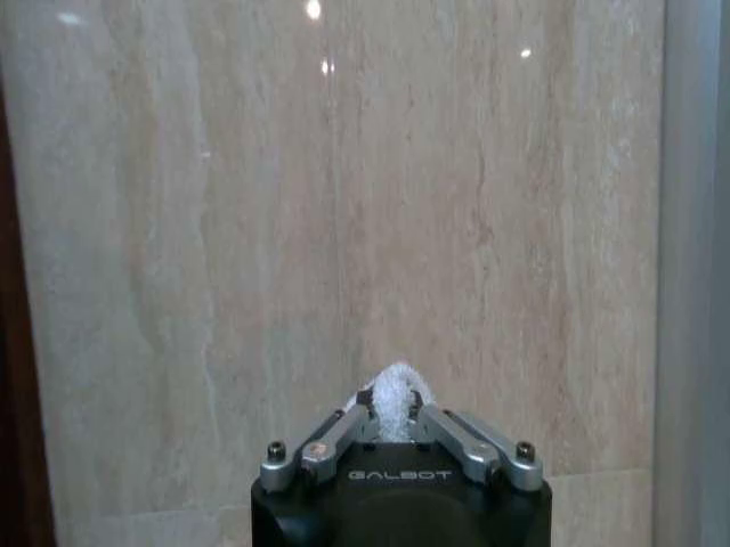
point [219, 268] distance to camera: 29.0 cm
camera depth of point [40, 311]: 28.6 cm
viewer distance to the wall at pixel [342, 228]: 29.3 cm
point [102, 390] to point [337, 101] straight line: 25.5 cm
